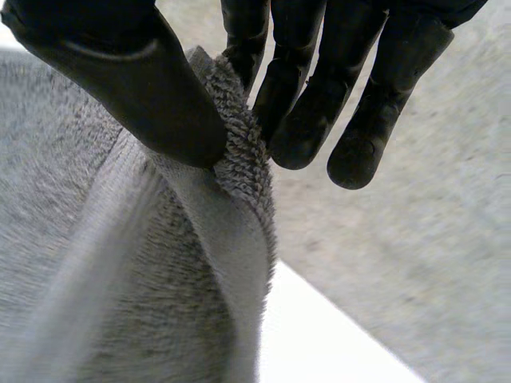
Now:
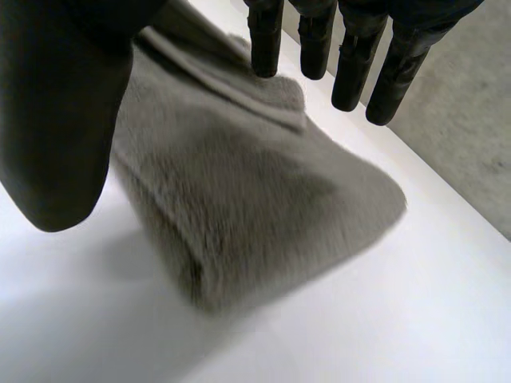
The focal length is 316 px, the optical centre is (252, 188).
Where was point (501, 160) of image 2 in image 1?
[314, 240]
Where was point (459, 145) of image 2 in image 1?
[285, 230]
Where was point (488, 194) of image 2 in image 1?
[313, 268]
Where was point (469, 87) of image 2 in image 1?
[282, 184]
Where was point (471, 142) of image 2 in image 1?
[293, 227]
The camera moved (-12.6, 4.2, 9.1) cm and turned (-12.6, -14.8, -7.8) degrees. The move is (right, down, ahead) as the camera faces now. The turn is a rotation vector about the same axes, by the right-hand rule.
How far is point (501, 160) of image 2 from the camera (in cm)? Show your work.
In image 1: (314, 240)
Lens distortion: small
Without the rotation = (314, 240) rotated by (12.6, 14.8, 7.8) degrees = (400, 186)
Disparity in x = 400 − 501 = -101 px
Pixels from centre = 400 − 252 = 148 px
Depth = (focal length × move right − pixels from centre × move ahead) ÷ disparity = (316 × (-12.6) − 148 × 9.1) ÷ (-101) = (-3981.6 − 1346.8) ÷ (-101) = -5328.4 ÷ (-101) = 52.8 cm
